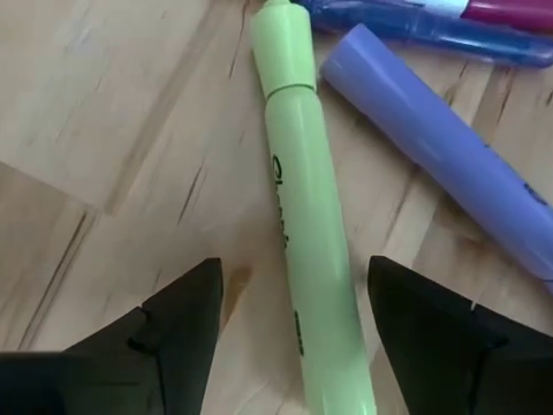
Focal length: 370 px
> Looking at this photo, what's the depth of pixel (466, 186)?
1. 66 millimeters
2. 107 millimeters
2.
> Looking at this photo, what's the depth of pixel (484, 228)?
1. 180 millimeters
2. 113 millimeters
2.
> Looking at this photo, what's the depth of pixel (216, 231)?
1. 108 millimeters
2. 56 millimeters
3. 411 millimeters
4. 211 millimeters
1.
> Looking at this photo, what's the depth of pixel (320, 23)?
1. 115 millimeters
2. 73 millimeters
1.
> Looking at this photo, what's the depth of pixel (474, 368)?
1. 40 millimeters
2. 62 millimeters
2.
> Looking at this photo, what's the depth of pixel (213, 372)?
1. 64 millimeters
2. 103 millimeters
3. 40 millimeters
2.
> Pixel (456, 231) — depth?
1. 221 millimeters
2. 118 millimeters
2.
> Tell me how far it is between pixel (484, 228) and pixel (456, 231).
8 millimeters
